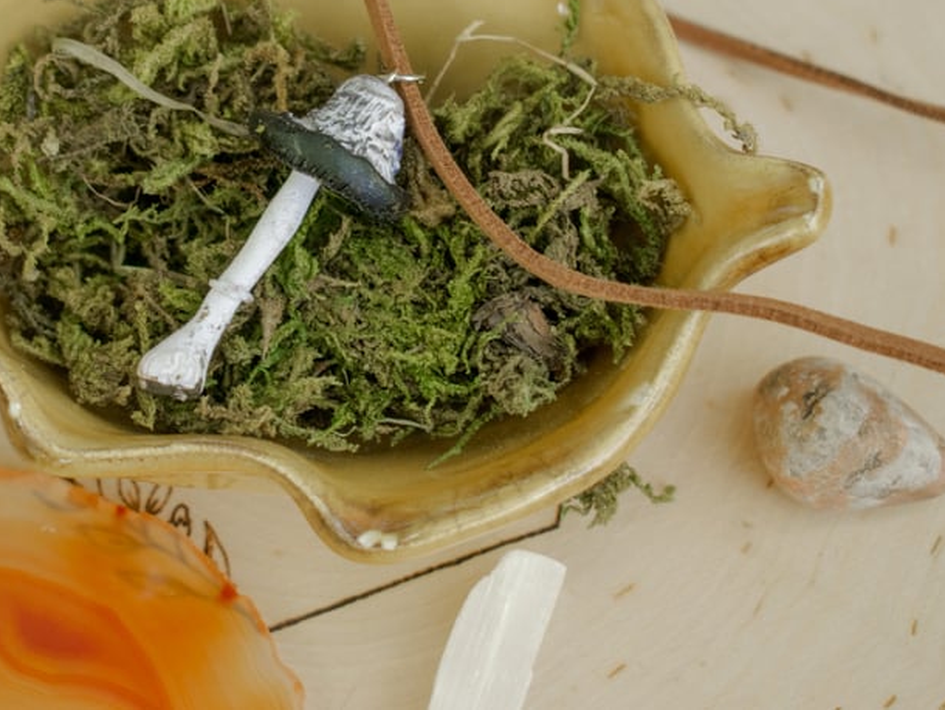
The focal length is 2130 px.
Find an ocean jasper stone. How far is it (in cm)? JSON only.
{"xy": [846, 439], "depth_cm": 33.6}
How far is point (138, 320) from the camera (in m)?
0.333
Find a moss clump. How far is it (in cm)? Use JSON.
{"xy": [347, 282], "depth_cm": 33.2}
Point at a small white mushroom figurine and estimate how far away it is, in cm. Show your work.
Position in the image: (316, 163)
Edge pixels: (152, 389), (391, 89)
Apparent span = √((391 − 152)² + (389 − 89)²) = 384 px
Actual span ≈ 5.8 cm
Distance from the camera = focal length × actual span ÷ apparent span = 2130 × 5.8 ÷ 384 = 32.2 cm
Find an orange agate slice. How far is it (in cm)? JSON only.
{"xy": [61, 605], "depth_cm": 34.6}
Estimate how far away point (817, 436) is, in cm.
33.7
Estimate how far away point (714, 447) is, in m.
0.355
